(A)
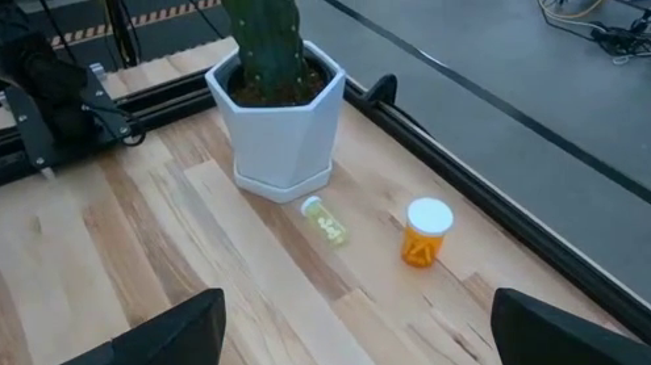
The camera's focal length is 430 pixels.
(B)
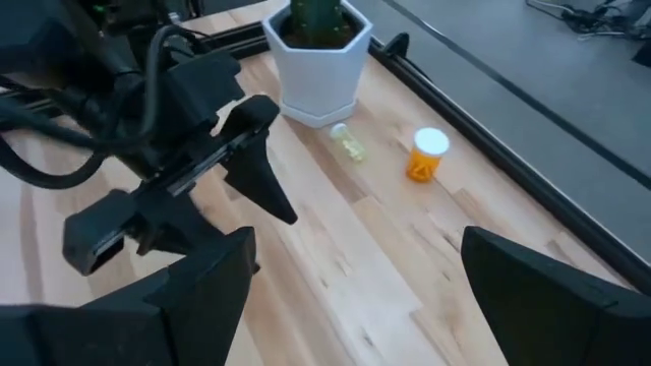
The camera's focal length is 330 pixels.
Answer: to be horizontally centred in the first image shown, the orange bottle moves left.
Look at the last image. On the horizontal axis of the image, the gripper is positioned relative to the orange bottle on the left.
